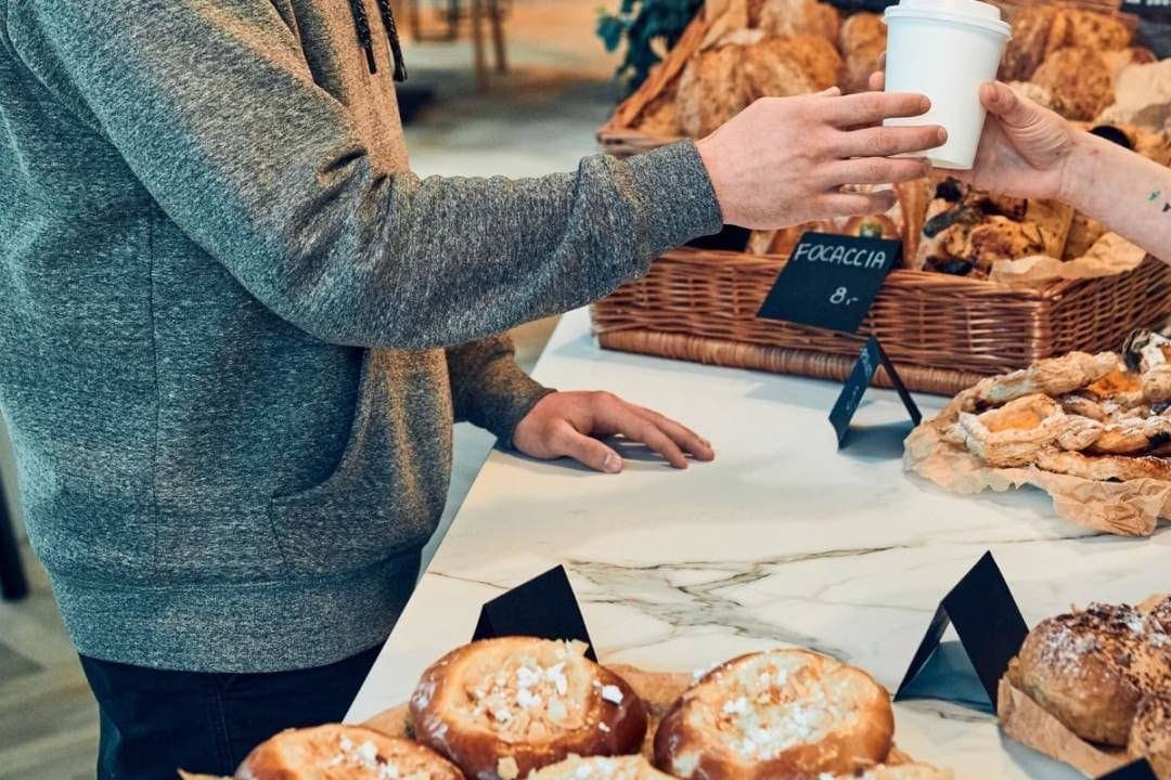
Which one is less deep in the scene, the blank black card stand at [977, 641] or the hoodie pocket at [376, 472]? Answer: The blank black card stand.
